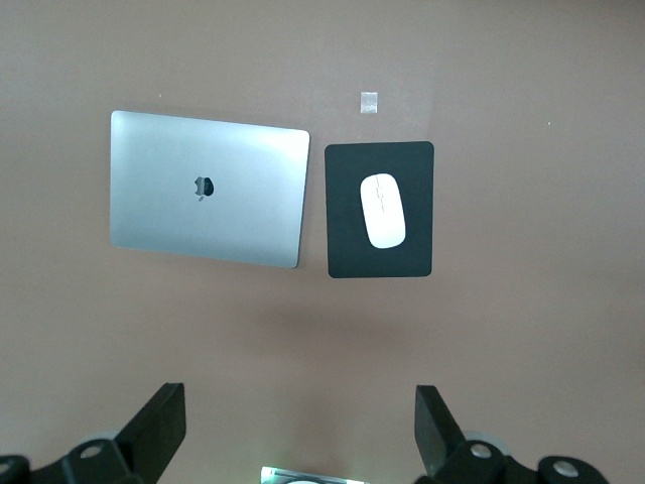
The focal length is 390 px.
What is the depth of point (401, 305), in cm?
63.0
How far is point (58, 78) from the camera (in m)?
0.590
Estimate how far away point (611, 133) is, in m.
0.567
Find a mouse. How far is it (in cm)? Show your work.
Location: (383, 210)
Edges: (377, 175), (389, 247)
Span in the image = √((389 - 377)² + (247 - 175)²) = 73 px
Actual span ≈ 11.2 cm
Distance = focal length · actual span / span in the image = 390 · 11.2 / 73 = 59.8 cm
